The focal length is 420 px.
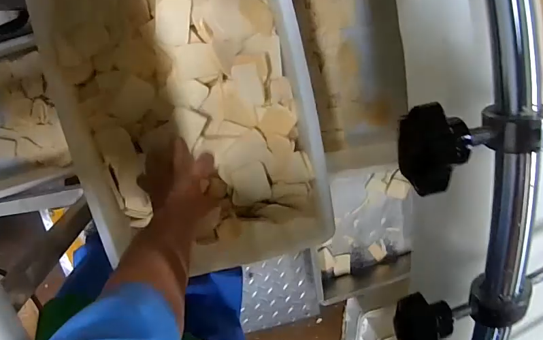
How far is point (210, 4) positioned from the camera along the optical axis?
2.024ft

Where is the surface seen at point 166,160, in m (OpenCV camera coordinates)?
(-0.164, -0.014, 0.641)

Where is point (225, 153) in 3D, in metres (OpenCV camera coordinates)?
(-0.078, -0.028, 0.704)

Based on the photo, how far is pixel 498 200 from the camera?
0.602 feet

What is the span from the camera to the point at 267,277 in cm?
125.2

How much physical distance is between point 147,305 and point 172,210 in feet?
0.762

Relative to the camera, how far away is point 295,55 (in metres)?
0.625

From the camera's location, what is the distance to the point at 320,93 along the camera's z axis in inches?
42.96

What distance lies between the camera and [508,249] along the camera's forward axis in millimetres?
187

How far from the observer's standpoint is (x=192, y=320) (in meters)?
0.845

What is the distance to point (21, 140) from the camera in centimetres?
104.2

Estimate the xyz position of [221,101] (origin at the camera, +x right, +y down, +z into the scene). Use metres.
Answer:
(-0.083, -0.114, 0.692)

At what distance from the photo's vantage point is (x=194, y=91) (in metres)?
0.670
